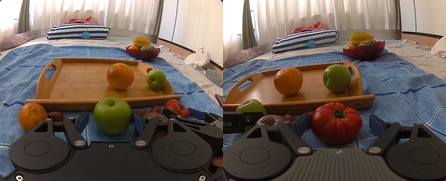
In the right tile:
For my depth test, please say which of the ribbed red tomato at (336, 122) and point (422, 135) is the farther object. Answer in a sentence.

Seen from the camera, of the ribbed red tomato at (336, 122) and point (422, 135) the further one is the ribbed red tomato at (336, 122).

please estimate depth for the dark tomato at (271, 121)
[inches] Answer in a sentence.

The camera sees the dark tomato at (271, 121) at a depth of 4.8 inches.

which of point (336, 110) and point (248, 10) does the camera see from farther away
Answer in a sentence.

Comparing point (248, 10) and point (336, 110), the more distant object is point (248, 10).

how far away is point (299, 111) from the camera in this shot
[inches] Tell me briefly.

The distance between the lens and point (299, 111) is 8.2 inches.

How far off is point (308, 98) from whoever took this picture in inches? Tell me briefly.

Looking through the camera, point (308, 98) is about 10.0 inches away.

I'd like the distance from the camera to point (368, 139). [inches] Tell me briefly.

The distance between the lens and point (368, 139) is 5.6 inches.

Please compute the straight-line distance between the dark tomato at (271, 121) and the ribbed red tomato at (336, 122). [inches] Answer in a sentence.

The distance separating the dark tomato at (271, 121) and the ribbed red tomato at (336, 122) is roughly 3.0 inches.

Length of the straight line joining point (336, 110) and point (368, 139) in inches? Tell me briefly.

Straight-line distance, point (336, 110) to point (368, 139): 2.2 inches.

